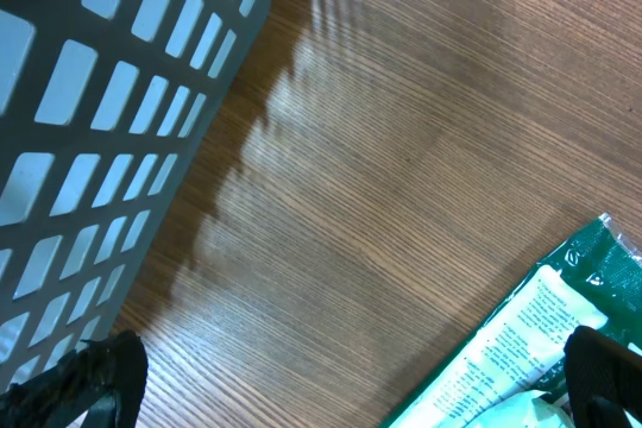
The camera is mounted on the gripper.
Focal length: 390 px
<question>Give the straight-line distance between the grey slotted basket at (111, 70) and the tool tip. Answer in meters. A rough figure will do. Use a full sentence.</question>
<answer>Distance from the claw tips to the grey slotted basket at (111, 70) is estimated at 0.13 meters.</answer>
